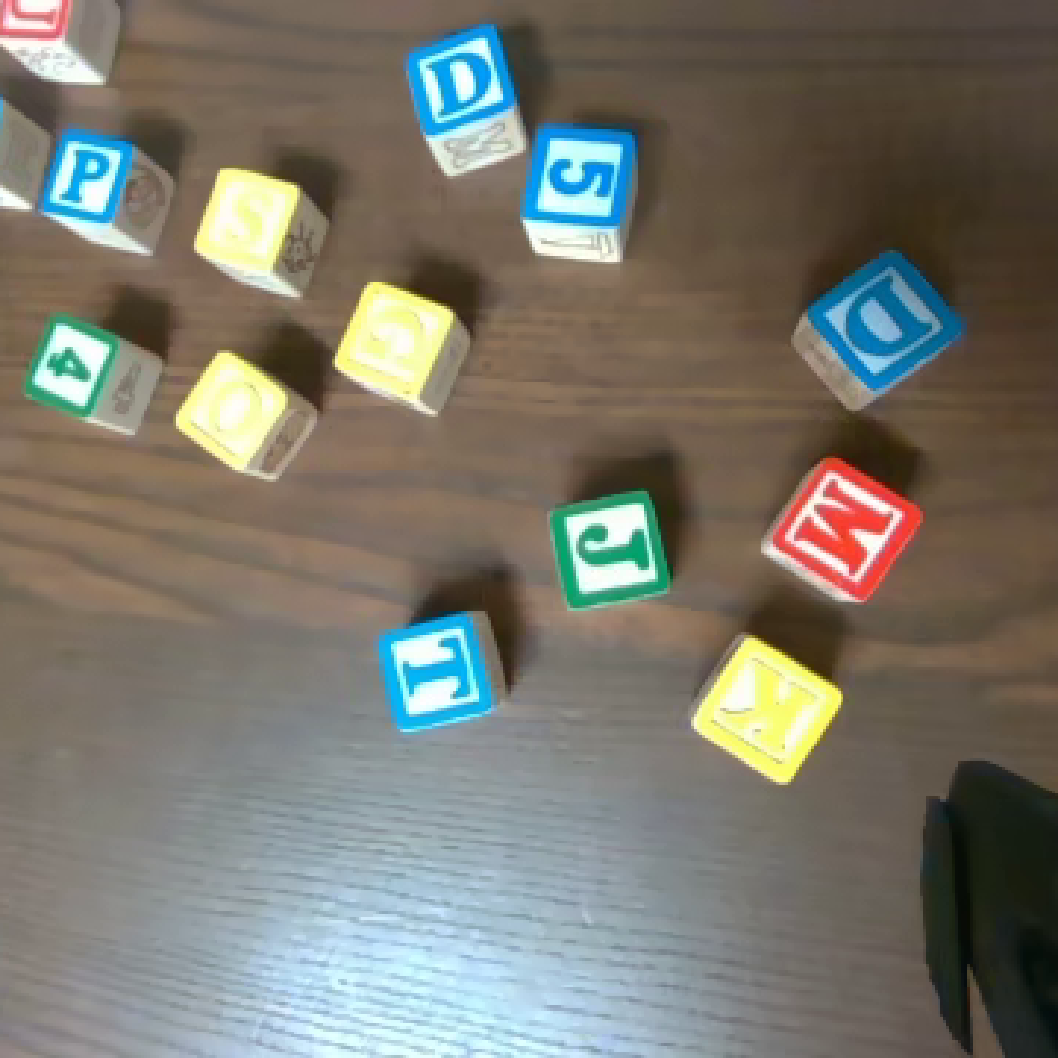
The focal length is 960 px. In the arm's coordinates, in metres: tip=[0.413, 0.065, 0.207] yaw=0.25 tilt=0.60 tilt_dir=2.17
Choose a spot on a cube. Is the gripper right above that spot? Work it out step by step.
Cube: pixel (265, 224)
Spot straight below the gripper: (581, 721)
Offset right in the picture ≈ -0.096 m
Offset up in the picture ≈ 0.159 m
Picture right, in the arm's axes = (cos(yaw), sin(yaw)) = (cos(0.25), sin(0.25)) = (0.969, 0.247)
Picture up, in the arm's axes = (-sin(yaw), cos(yaw)) = (-0.247, 0.969)
Move = offset right × picture right + offset up × picture up = -0.096 × (0.969, 0.247) + 0.159 × (-0.247, 0.969) = (-0.132, 0.130) m
Goal = tip + move = (0.413, 0.065) + (-0.132, 0.130) = (0.281, 0.195) m
Length of the move = √((-0.132)² + 0.130²) = 0.185 m
Lined up (within 0.02 m)? 0.185 ≥ 0.02, so no
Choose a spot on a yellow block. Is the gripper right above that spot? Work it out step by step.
Yellow block: pixel (768, 703)
Spot straight below the gripper: (581, 721)
Offset right in the picture ≈ 0.053 m
Offset up in the picture ≈ 0.008 m
Picture right, in the arm's axes = (cos(yaw), sin(yaw)) = (cos(0.25), sin(0.25)) = (0.969, 0.247)
Picture up, in the arm's axes = (-sin(yaw), cos(yaw)) = (-0.247, 0.969)
Move = offset right × picture right + offset up × picture up = 0.053 × (0.969, 0.247) + 0.008 × (-0.247, 0.969) = (0.049, 0.021) m
Goal = tip + move = (0.413, 0.065) + (0.049, 0.021) = (0.462, 0.086) m
Length of the move = √(0.049² + 0.021²) = 0.053 m
Lined up (within 0.02 m)? 0.053 ≥ 0.02, so no
